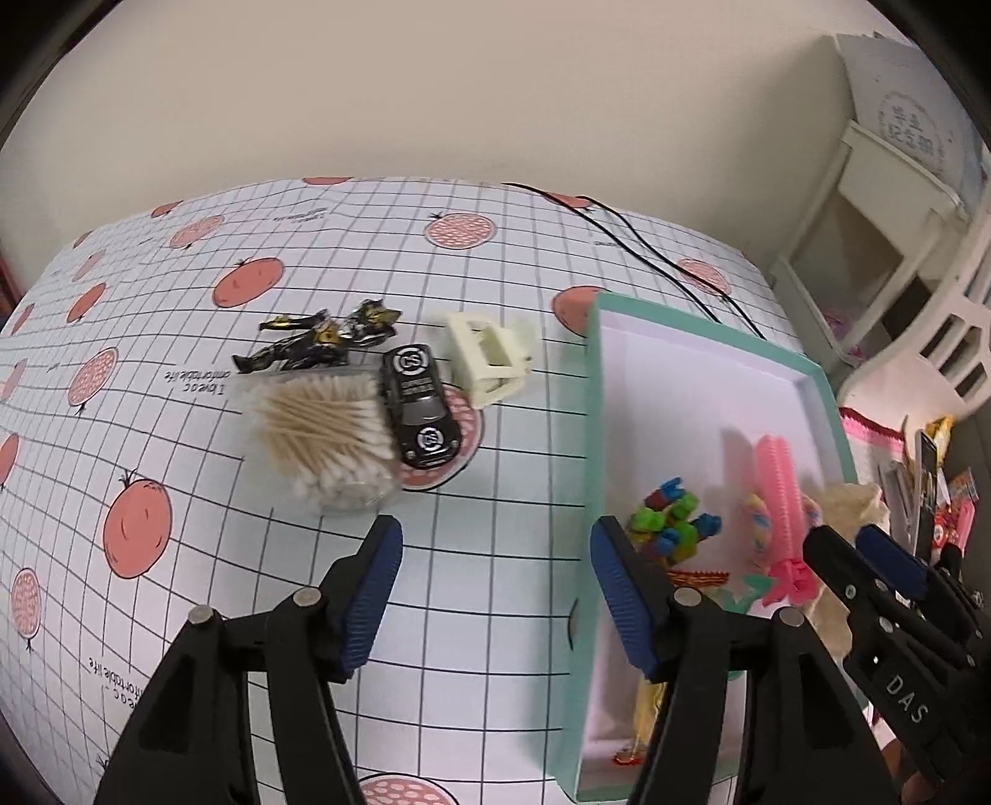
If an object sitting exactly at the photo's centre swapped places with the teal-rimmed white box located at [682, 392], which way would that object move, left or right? right
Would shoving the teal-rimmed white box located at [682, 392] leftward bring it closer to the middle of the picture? yes
